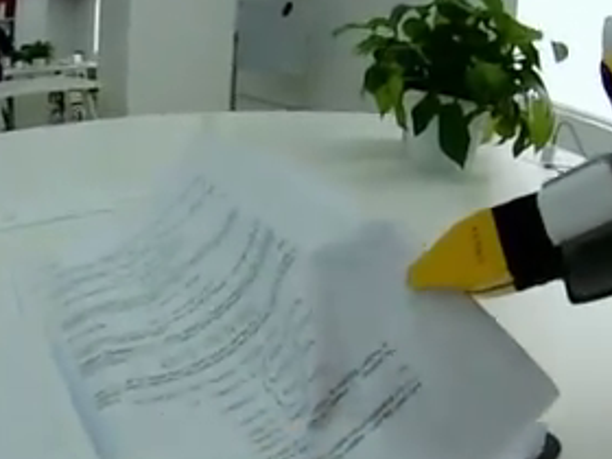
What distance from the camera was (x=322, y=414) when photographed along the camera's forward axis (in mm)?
189

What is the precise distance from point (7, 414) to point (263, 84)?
11.852 ft

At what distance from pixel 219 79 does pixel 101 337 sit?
2.910 m

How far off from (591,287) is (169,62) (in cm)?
283.4

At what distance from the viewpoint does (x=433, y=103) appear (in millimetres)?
710

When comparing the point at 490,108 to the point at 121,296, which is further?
the point at 490,108

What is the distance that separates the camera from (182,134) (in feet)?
2.709

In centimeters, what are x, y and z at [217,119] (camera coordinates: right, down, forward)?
(-19.8, -25.6, 102.3)

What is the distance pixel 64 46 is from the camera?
18.293 feet

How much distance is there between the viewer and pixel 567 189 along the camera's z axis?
0.140 m

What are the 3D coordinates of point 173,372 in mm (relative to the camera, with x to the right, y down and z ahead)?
(-64, 69, 208)

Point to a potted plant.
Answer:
(462,62)

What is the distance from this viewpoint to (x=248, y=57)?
3.458 m

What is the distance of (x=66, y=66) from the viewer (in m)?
4.475

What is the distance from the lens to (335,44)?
2.980 m

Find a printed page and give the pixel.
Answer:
(206, 326)

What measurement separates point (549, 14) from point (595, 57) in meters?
0.327

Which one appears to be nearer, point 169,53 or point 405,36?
point 405,36

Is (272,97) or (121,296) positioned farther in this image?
(272,97)
